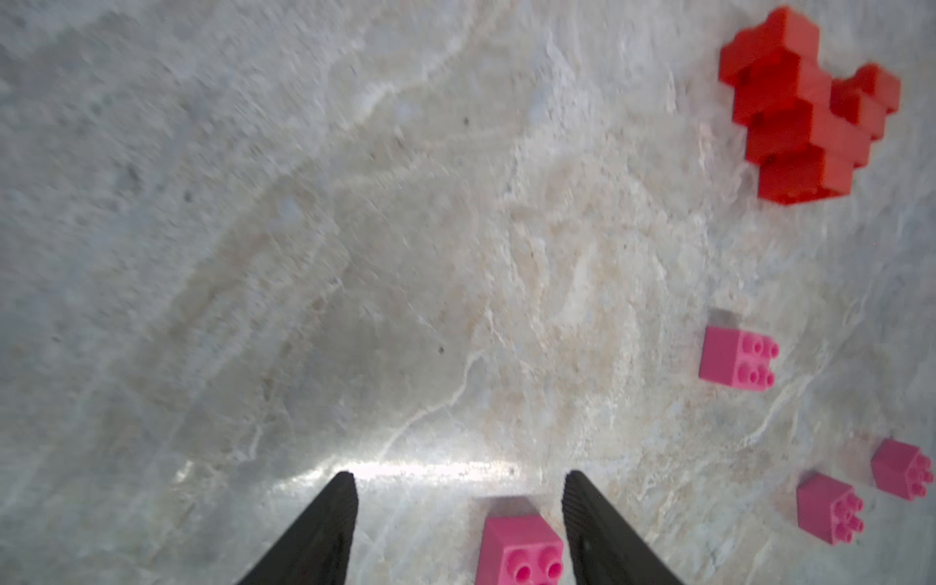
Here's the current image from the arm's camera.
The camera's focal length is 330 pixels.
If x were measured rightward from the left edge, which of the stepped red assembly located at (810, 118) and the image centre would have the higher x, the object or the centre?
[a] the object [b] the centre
[a]
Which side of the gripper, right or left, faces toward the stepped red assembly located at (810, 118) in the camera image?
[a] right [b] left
[a]
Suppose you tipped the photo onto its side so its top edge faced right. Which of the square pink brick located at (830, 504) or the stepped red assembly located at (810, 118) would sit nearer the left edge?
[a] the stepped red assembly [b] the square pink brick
[b]
